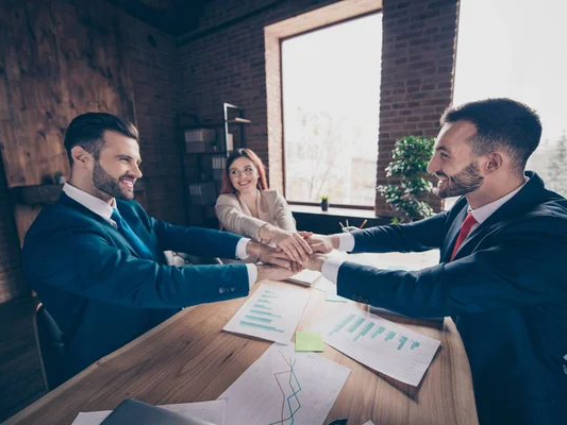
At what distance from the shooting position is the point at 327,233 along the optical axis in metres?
3.96

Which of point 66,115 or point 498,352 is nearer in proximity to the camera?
point 498,352

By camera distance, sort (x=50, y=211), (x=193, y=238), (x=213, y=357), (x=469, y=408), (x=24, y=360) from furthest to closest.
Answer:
(x=24, y=360)
(x=193, y=238)
(x=50, y=211)
(x=213, y=357)
(x=469, y=408)

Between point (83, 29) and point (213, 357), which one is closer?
point (213, 357)

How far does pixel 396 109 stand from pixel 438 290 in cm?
296

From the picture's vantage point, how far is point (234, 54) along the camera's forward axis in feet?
14.5

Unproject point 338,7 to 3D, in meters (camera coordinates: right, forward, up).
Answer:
(0.69, 3.58, 2.57)

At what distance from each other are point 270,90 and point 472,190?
12.2 feet

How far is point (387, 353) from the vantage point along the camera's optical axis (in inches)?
36.0

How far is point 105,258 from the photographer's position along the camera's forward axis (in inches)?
39.9

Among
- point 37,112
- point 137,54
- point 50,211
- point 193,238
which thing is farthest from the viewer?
point 137,54

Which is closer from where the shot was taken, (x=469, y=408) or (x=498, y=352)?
(x=469, y=408)

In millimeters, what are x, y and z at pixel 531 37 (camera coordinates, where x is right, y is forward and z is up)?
(2581, 2987, 1823)

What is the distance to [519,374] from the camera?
2.89 feet

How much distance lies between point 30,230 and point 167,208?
400cm

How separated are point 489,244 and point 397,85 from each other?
2.88 metres

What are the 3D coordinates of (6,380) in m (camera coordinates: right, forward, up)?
(-1.92, 1.97, -1.17)

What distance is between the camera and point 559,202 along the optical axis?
101 cm

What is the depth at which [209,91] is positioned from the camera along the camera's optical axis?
4782 mm

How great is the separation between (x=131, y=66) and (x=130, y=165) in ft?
12.7

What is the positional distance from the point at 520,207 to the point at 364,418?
35.6 inches

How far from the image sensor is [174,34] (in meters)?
4.82

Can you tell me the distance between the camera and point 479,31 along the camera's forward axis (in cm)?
313
